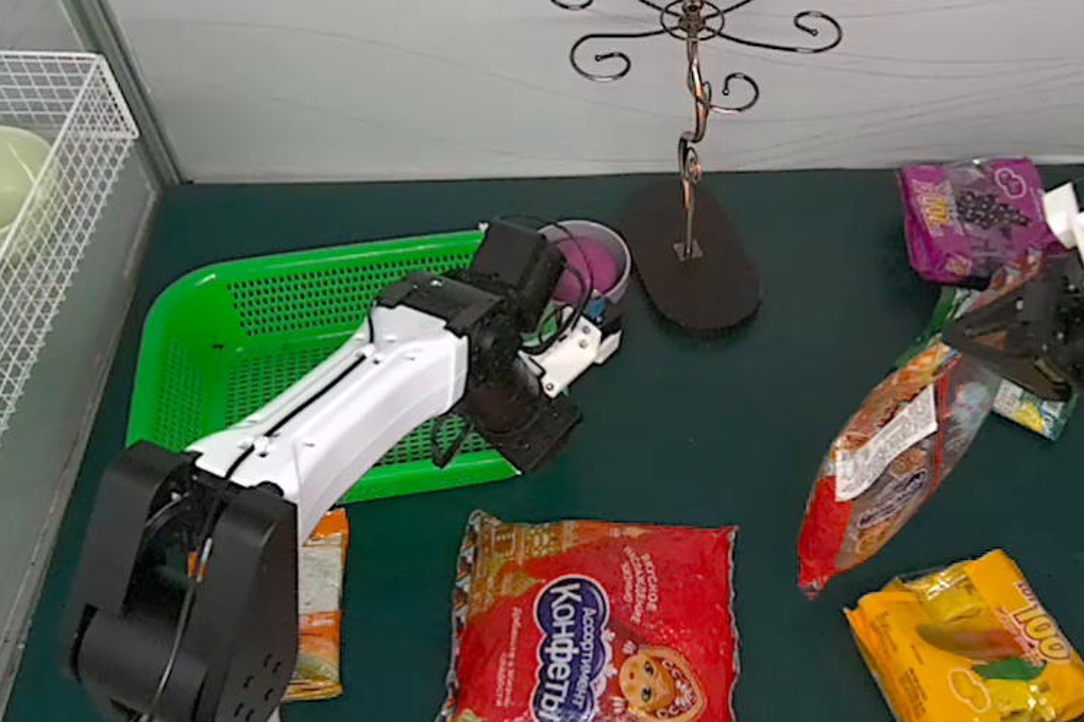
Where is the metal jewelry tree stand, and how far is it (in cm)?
(692, 251), 114.5 cm
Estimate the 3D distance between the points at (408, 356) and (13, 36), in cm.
62.9
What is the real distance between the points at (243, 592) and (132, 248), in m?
0.857
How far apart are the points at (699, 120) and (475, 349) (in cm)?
40.5
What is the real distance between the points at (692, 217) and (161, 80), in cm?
59.9
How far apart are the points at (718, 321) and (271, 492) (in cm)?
64.8
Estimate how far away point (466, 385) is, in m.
0.656
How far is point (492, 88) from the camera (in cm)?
118.8
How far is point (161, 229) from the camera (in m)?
1.210
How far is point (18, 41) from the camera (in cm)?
97.2
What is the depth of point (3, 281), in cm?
65.1
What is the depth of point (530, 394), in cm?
81.2
